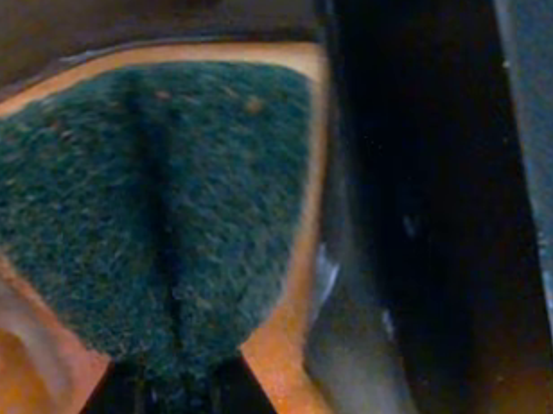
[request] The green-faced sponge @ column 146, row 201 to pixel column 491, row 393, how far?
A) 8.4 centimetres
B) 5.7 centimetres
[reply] B
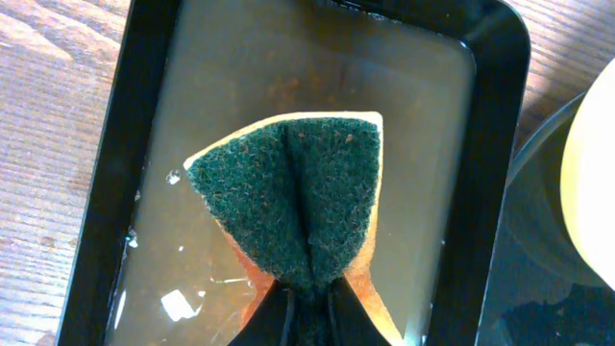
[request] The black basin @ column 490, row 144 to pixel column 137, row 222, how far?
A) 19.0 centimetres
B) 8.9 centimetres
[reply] A
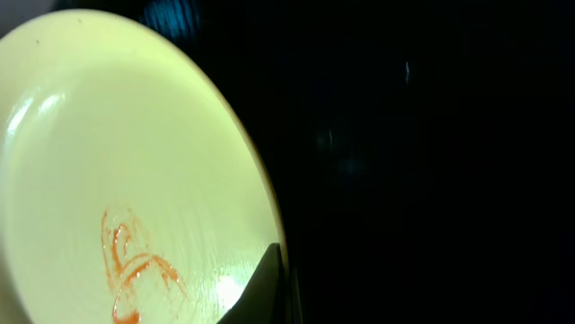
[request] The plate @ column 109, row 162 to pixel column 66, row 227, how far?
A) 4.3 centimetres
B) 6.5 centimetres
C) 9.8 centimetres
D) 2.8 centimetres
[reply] A
